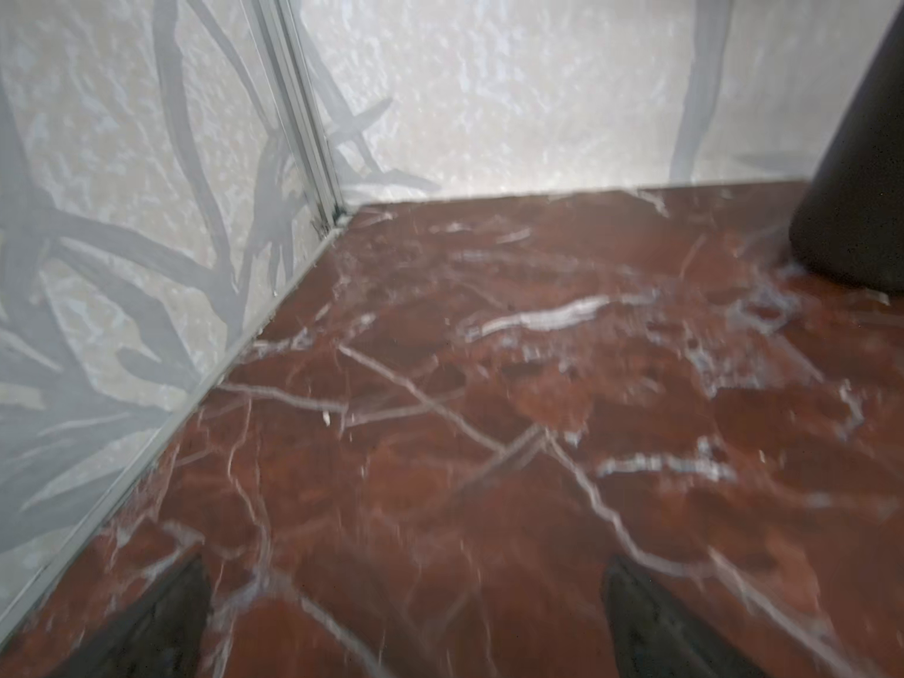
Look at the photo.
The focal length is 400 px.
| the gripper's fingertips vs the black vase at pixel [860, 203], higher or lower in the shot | lower |
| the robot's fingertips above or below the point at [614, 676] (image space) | above |
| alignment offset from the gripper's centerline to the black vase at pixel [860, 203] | 25.3 cm to the right; 5.8 cm up |
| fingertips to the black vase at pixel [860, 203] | 30.7 cm |
